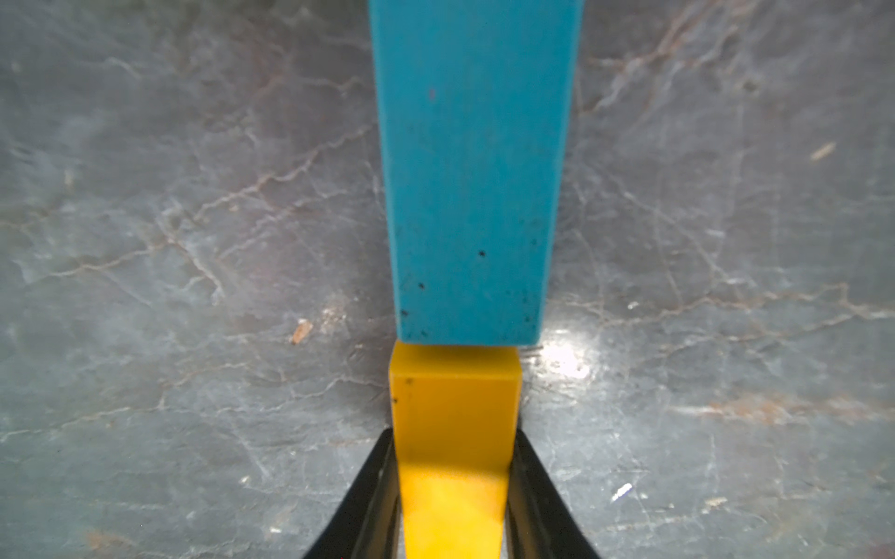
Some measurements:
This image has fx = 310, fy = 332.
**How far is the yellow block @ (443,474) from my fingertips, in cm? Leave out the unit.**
1.2

